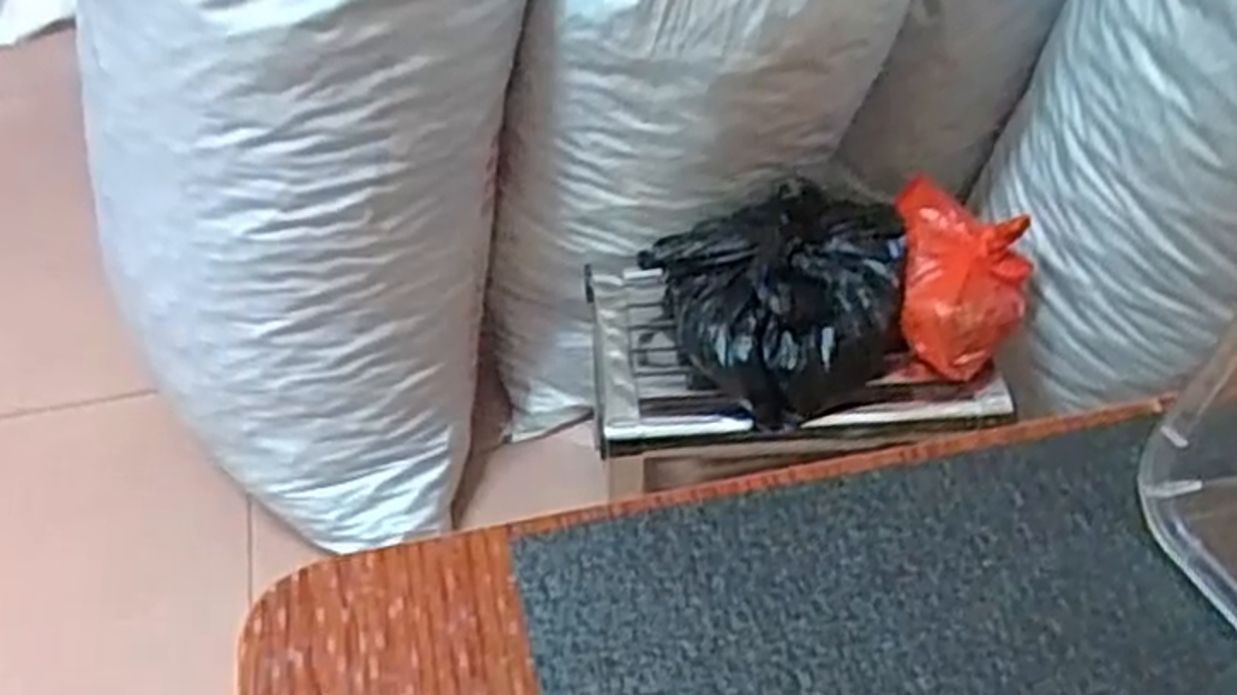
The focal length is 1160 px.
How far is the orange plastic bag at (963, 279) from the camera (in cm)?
85.3
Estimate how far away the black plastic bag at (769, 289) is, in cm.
82.1
